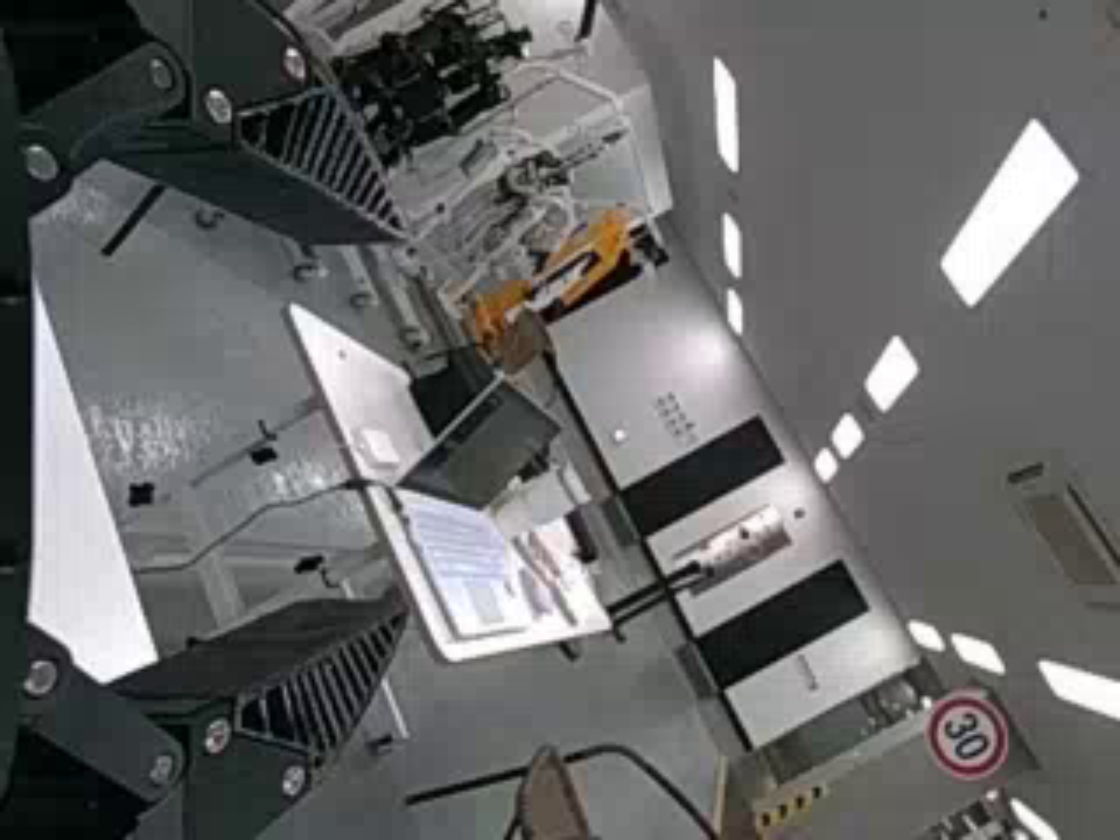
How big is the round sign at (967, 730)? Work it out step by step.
True size ~ 46.4 cm
Endpoints: (967, 694), (967, 778)
Size in the image = 778 - 694 = 84 px
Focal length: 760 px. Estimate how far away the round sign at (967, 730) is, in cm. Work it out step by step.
Distance = focal length * true size / size in the image = 760 * 46.4 / 84 = 419.8 cm
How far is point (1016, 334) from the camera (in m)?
3.525
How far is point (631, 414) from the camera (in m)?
8.688
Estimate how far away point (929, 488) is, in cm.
586.0
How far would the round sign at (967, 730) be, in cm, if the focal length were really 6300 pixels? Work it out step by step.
Distance = focal length * true size / size in the image = 6300 * 46.4 / 84 = 3480.0 cm
